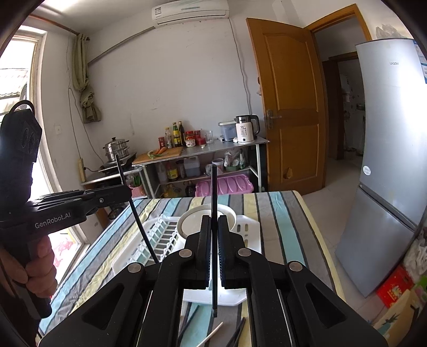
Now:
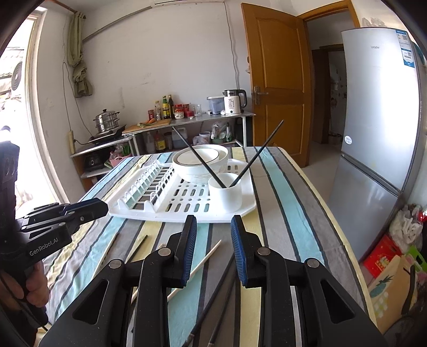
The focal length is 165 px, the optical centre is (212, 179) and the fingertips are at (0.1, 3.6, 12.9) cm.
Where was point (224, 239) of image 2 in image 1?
[225, 321]
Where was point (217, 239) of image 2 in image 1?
[219, 320]
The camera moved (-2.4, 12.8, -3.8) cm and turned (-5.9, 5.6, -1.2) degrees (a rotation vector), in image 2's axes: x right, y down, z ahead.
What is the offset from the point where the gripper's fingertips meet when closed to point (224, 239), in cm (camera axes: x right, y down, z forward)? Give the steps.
Match in image 1: (225, 321)
Lens distortion: too large to triangulate
Depth ≈ 28.1 cm
Right of the camera ≈ 2.1 cm
Down from the camera ≈ 10.8 cm
From the fingertips = (right, down, depth) - fingertips = (2.1, 10.8, 28.1) - (0.1, 3.6, 12.9) = (2.0, 7.2, 15.2) cm
Between the fingers? no
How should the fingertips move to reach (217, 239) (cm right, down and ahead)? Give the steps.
Match in image 1: (219, 320)
Lens distortion: too large to triangulate
Depth ≈ 28.4 cm
Right of the camera ≈ 0.9 cm
Down from the camera ≈ 10.7 cm
From the fingertips = (right, down, depth) - fingertips = (0.9, 10.7, 28.4) - (0.1, 3.6, 12.9) = (0.8, 7.1, 15.5) cm
Between the fingers? no
